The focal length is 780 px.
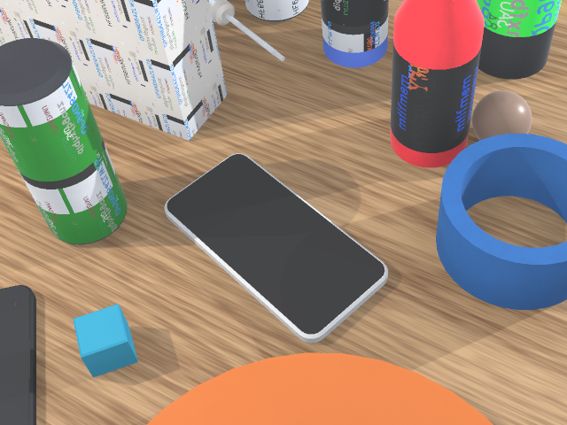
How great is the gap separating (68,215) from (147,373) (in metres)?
0.111

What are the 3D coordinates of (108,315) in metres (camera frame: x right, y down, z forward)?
(-0.100, 0.059, 0.451)

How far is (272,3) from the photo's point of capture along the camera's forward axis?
2.048ft

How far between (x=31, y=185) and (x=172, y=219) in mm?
91

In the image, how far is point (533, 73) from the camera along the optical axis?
580 millimetres

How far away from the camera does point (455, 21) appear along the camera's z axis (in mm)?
445

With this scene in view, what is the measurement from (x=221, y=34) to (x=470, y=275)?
30.4 cm

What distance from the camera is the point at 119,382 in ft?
1.491

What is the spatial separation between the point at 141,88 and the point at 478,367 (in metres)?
0.294

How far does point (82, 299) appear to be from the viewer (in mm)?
492

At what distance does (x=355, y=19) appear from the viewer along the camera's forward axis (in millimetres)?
566

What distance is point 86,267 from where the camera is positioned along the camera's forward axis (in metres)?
0.507

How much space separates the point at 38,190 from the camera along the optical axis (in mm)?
474

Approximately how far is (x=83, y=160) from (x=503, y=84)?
0.311 metres

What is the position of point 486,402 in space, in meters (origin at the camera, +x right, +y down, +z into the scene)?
(0.112, 0.105, 0.427)

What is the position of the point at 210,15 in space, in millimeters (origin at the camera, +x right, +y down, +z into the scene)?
(-50, -134, 534)

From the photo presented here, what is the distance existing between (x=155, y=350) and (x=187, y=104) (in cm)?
17.8

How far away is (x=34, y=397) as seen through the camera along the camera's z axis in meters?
0.447
